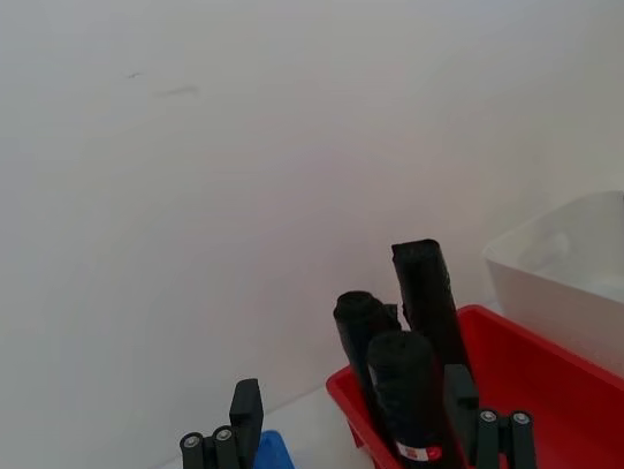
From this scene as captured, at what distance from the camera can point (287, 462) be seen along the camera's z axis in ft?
1.130

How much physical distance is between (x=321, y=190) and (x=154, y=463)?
0.335 m

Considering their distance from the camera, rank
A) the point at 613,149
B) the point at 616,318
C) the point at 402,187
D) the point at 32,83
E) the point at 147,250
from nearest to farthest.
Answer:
the point at 616,318, the point at 32,83, the point at 147,250, the point at 402,187, the point at 613,149

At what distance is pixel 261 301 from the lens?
1.572ft

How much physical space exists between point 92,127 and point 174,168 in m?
0.075

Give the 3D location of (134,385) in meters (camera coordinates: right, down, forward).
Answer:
(-0.176, 0.149, 0.454)

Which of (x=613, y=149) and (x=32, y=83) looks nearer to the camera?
(x=32, y=83)

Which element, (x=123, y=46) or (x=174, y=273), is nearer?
(x=123, y=46)

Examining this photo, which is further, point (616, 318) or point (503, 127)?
point (503, 127)

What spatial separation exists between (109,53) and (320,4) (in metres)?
0.198

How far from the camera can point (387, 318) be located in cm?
35.1

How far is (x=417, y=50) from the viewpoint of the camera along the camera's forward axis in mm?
479

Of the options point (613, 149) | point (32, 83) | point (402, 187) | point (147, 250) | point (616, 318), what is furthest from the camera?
point (613, 149)

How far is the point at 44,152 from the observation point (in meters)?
0.392

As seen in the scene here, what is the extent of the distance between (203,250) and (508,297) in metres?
0.302

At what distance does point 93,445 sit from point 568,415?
0.441 meters

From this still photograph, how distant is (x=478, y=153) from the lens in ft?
1.732

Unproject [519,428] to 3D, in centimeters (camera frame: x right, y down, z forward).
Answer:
(6.9, 6.5, 14.7)

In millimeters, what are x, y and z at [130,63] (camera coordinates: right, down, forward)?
(-157, -147, 399)

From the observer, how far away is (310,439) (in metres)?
0.457

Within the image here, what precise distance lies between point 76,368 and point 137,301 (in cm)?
8.3

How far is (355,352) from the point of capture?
350 mm

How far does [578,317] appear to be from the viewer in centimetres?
36.1
